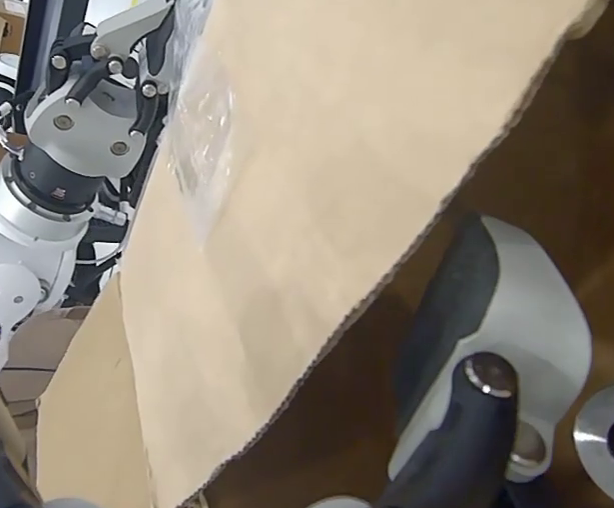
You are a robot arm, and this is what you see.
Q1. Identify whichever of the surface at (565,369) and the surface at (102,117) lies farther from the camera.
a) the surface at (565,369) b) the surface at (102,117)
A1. b)

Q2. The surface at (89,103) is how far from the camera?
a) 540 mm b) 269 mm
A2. b)

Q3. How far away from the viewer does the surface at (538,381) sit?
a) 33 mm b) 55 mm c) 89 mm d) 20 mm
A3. c)

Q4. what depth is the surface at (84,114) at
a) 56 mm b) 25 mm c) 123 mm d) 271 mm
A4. d)

